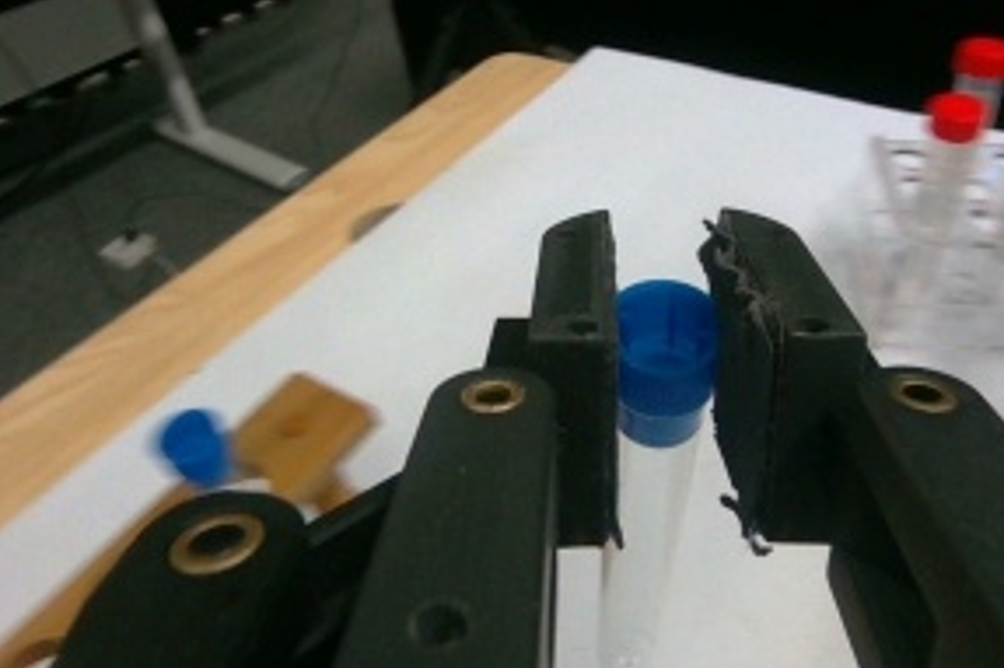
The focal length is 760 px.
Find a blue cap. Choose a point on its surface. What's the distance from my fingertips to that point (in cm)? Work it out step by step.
Where the fingertips would meet: pixel (655, 303), depth ~ 11.4 cm
Blue cap: pixel (666, 309), depth ~ 9.6 cm
Forward = object depth - fingertip depth = 9.6 - 11.4 = -1.8 cm
Right of the fingertips ~ 0.0 cm
Down from the fingertips ~ 0.0 cm
Straight-line distance = sqrt(forward**2 + right**2 + down**2) = sqrt((-1.8)**2 + 0.0**2 + 0.0**2) = 1.8 cm
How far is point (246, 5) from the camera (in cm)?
225.5
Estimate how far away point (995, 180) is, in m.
0.36
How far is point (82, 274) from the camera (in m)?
1.41
